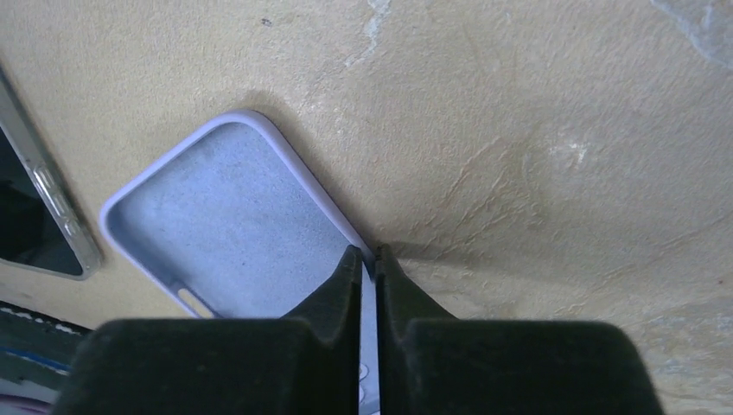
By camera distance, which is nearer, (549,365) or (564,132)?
(549,365)

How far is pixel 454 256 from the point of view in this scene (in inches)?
5.70

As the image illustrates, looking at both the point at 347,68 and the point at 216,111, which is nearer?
the point at 347,68

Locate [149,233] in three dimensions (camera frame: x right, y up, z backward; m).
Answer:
(-0.106, -0.010, -0.176)

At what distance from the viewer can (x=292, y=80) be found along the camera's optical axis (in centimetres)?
12.1

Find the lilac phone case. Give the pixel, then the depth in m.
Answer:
[233,225], 0.161 m

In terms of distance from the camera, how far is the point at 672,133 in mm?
102

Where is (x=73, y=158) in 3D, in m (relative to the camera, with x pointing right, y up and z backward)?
(-0.137, 0.025, -0.169)

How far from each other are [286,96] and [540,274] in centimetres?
11.1

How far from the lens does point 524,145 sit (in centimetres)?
11.4

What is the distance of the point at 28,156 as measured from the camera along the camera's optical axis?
16.3cm

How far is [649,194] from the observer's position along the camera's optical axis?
0.11 metres

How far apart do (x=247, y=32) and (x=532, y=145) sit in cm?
9.5

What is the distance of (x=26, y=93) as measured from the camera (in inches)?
6.06

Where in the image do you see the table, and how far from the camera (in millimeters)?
(519, 130), 112 millimeters

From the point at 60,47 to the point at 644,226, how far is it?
213mm

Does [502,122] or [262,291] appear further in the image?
[262,291]

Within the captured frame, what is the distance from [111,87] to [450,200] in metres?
0.14

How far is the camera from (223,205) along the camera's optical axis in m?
0.16
